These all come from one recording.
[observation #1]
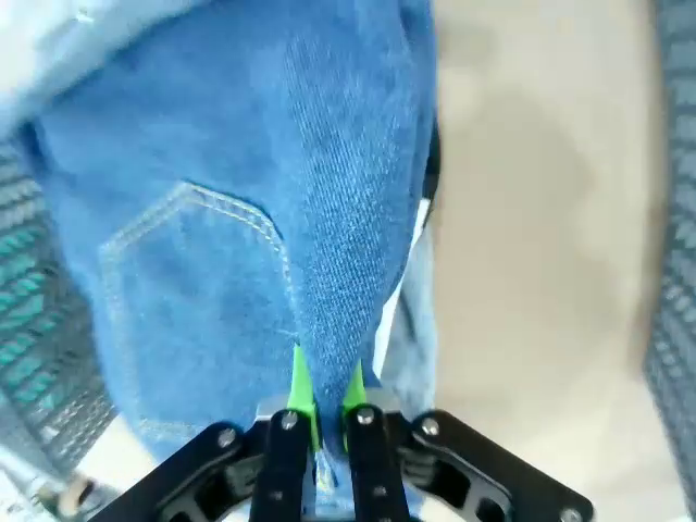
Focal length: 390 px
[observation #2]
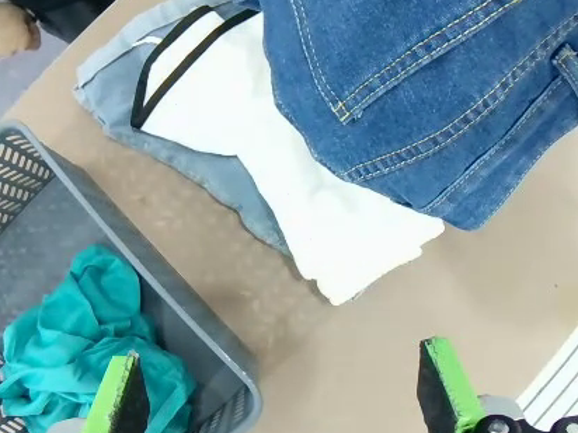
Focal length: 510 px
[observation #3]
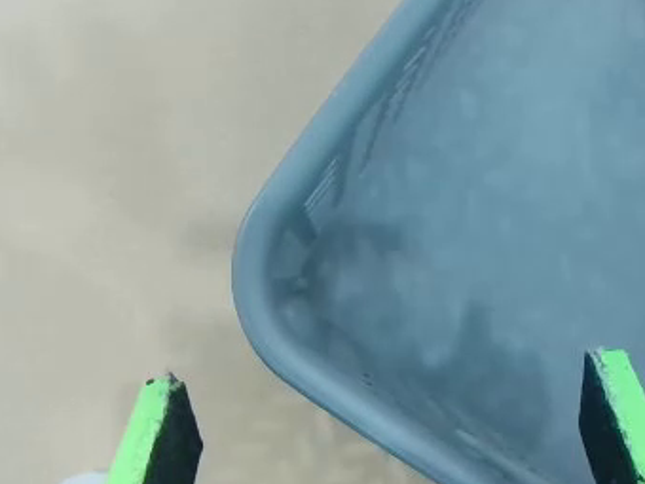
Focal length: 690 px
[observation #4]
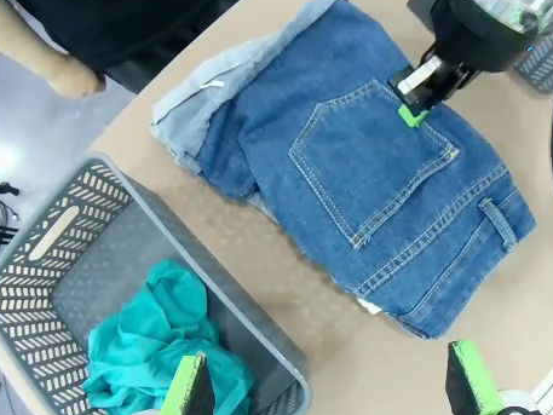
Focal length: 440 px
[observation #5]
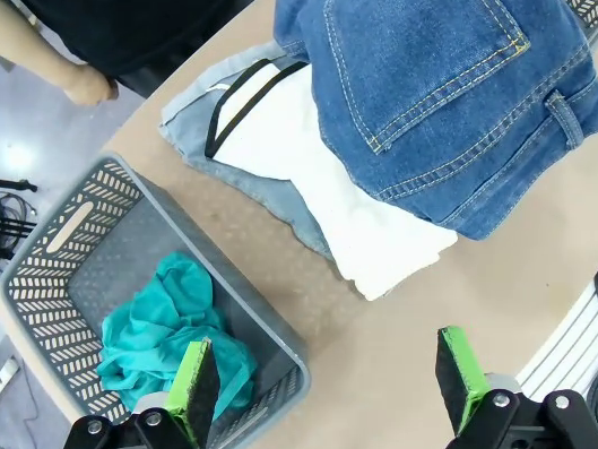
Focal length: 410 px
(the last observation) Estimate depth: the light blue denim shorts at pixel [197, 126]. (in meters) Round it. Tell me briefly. Roughly 0.47 m.
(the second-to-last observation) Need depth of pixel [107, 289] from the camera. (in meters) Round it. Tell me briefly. About 0.50 m from the camera.
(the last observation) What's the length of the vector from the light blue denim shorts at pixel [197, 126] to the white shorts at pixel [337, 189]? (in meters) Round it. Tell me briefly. roughly 0.19 m
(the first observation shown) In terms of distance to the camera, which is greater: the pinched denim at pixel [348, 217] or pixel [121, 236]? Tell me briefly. Pixel [121, 236].
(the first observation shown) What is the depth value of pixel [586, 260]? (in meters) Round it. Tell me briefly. Maybe 0.19 m.
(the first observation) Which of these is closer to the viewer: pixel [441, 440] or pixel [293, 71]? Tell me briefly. Pixel [441, 440] is in front.
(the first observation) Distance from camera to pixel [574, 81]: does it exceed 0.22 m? No
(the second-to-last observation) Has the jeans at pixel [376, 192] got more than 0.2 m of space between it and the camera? Yes
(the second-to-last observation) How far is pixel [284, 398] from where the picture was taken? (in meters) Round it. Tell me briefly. The depth is 0.41 m.
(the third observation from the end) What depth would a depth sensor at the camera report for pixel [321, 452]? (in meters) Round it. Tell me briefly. Looks like 0.25 m.
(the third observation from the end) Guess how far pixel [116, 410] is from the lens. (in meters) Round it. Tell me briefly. It's 0.25 m away.
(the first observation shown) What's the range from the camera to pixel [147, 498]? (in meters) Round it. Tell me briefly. I'd estimate 0.08 m.
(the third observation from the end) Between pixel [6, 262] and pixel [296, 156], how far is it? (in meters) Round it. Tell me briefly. My estimate is 0.17 m.
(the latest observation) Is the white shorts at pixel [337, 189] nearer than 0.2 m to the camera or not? No
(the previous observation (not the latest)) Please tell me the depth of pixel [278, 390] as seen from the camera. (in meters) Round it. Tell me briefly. I'd say 0.45 m.
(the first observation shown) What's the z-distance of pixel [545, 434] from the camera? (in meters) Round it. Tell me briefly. The depth is 0.24 m.
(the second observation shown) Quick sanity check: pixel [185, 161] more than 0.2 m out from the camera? Yes
